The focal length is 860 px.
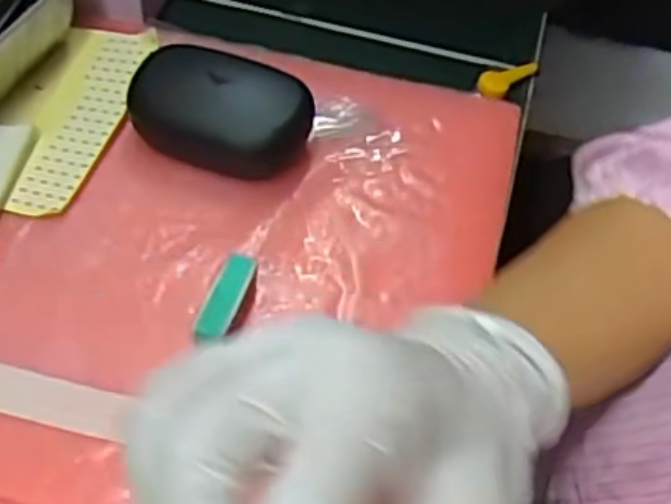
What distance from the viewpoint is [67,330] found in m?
0.350

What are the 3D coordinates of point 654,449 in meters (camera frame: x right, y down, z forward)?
(0.097, 0.060, 0.267)

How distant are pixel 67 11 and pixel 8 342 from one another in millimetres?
174

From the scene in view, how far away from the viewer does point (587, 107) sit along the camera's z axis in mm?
939

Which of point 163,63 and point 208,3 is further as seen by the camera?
point 208,3

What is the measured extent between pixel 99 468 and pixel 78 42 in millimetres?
236

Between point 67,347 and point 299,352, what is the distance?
0.174 meters

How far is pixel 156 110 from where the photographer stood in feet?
1.297

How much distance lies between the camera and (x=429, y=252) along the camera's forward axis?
0.392m

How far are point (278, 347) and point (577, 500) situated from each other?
15.6 cm

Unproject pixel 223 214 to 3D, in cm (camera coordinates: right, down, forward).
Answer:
(-5.1, -1.7, 39.3)

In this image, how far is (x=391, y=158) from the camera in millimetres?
415

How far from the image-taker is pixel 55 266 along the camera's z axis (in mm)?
369

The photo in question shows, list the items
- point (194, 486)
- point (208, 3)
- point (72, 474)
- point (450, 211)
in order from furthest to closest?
point (208, 3) → point (450, 211) → point (72, 474) → point (194, 486)

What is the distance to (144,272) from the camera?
0.368 metres

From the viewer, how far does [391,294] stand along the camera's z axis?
375 millimetres

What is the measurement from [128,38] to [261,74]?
0.273ft

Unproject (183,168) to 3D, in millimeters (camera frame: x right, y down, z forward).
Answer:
(-71, -39, 404)

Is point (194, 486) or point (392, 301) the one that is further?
point (392, 301)

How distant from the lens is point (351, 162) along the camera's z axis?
41.4 centimetres

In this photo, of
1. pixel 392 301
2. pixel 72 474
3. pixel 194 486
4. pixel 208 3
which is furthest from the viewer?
pixel 208 3

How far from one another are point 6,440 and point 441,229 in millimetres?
208

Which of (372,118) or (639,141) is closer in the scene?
(639,141)
